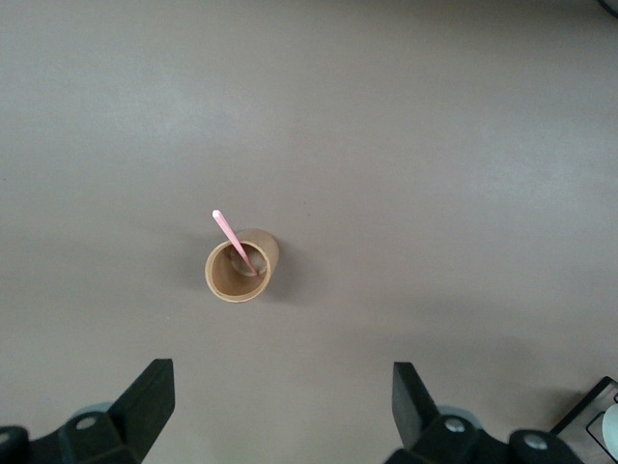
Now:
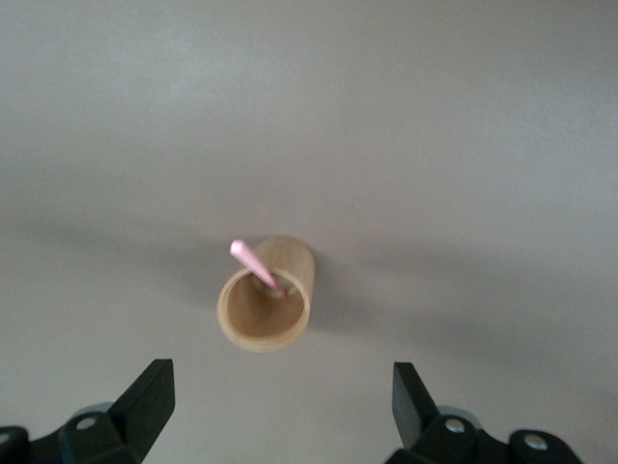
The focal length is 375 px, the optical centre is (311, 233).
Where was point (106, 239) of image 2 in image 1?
[116, 239]
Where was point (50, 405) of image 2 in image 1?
[68, 383]
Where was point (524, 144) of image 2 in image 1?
[424, 151]
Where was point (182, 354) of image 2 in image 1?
[177, 330]
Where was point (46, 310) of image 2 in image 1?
[67, 301]
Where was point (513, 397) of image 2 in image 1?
[440, 348]
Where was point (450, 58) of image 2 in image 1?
[365, 94]
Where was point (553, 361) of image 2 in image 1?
[467, 315]
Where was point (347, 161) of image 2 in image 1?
[297, 170]
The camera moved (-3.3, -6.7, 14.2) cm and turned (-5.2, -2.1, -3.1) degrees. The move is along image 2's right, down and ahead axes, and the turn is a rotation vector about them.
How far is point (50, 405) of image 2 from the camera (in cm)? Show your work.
In image 1: (68, 383)
Lens distortion: small
With the camera's turn undone = (68, 383) rotated by (5.2, 2.1, 3.1) degrees = (87, 330)
Disparity in y = 330 - 405 = -75 px
Pixels from centre = 330 - 233 = 97 px
Depth = (focal length · move down - pixels from centre · move ahead) / disparity = (375 · (-6.7) - 97 · 14.2) / (-75) = (-2512.5 - 1377.4) / (-75) = -3889.9 / (-75) = 51.9 cm
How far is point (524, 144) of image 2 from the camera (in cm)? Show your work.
In image 1: (424, 151)
Lens distortion: small
With the camera's turn undone = (424, 151) rotated by (5.2, 2.1, 3.1) degrees = (447, 120)
Disparity in x = 447 - 524 = -77 px
Pixels from centre = 447 - 311 = 136 px
Depth = (focal length · move right - pixels from centre · move ahead) / disparity = (375 · (-3.3) - 136 · 14.2) / (-77) = (-1237.5 - 1931.2) / (-77) = -3168.7 / (-77) = 41.2 cm
